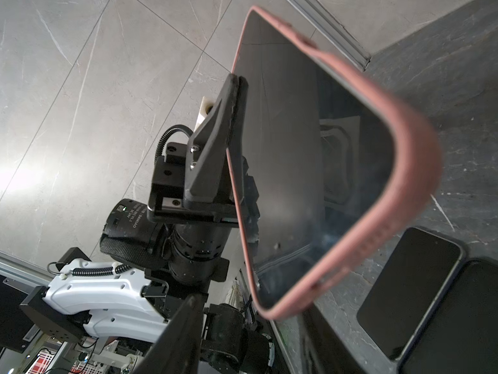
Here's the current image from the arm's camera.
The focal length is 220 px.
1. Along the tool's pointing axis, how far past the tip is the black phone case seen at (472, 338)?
59mm.
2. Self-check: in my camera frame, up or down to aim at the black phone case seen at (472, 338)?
Down.
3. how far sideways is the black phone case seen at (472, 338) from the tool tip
Right by 207mm.
